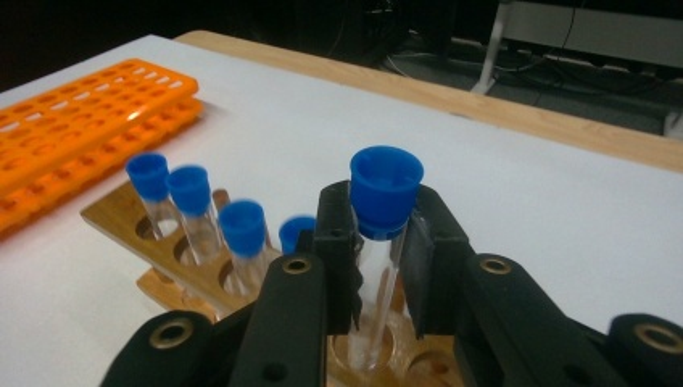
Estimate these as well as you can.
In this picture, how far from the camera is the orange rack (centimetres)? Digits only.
31
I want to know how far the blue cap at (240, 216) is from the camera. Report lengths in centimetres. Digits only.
13
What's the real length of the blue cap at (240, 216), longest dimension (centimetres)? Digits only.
2
